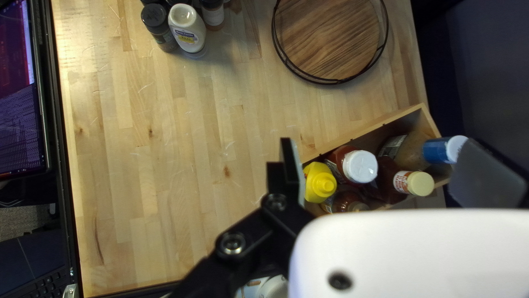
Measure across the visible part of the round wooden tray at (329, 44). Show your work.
Actual size: about 24.2 cm
Edge pixels: (273, 42), (385, 42)
Size in pixels = 385 - 273 = 112 px
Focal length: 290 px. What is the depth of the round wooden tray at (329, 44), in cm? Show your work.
Depth = focal length * actual size / size in pixels = 290 * 24.2 / 112 = 62.7 cm
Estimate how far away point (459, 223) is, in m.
0.086
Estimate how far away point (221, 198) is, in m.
0.591
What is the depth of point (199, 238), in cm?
58.3
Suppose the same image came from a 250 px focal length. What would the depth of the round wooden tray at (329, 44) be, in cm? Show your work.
Depth = focal length * actual size / size in pixels = 250 * 24.2 / 112 = 54.0 cm
